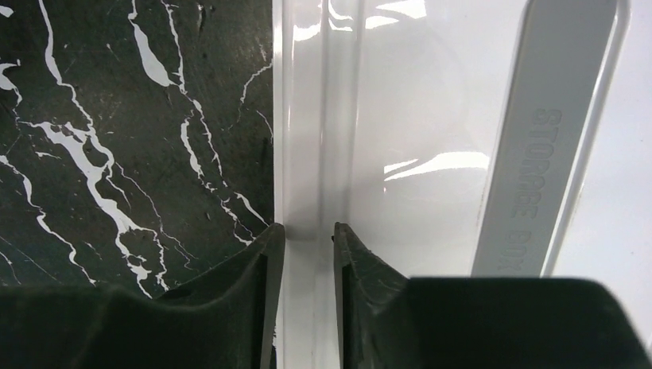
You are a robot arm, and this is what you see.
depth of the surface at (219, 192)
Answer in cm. 16.7 cm or so.
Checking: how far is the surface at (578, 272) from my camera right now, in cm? Around 15.8 cm.
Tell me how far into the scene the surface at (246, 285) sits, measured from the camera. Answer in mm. Maybe 81 mm.
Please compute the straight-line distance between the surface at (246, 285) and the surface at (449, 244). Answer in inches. About 4.3 in apart.
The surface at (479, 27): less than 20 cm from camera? yes
